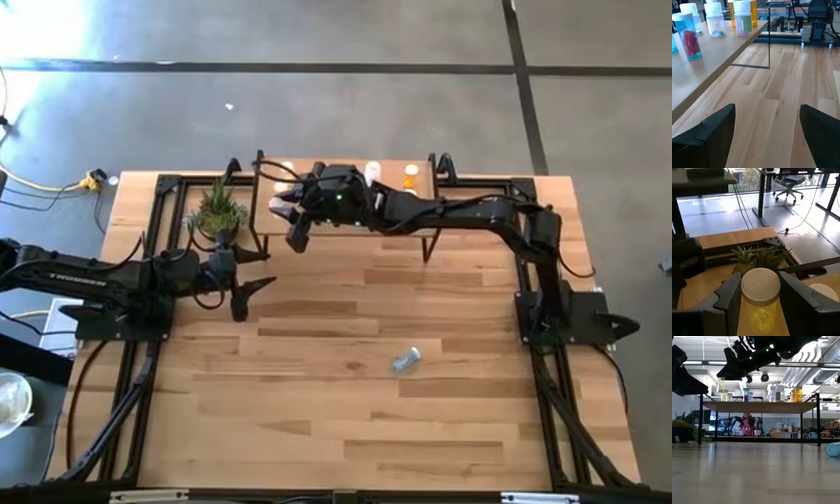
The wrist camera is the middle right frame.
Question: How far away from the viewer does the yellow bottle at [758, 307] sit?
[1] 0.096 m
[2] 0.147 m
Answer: [1]

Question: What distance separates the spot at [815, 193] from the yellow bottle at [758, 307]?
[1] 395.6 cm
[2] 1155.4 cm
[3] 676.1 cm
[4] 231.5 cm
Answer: [1]

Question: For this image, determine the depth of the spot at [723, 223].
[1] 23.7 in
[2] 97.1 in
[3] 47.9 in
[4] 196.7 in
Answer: [2]

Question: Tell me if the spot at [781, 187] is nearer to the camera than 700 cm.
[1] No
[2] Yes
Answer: [2]

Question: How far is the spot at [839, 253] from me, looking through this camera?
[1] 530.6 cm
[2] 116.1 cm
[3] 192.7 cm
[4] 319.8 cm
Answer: [3]

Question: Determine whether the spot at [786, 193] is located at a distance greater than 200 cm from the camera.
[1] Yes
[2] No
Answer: [1]

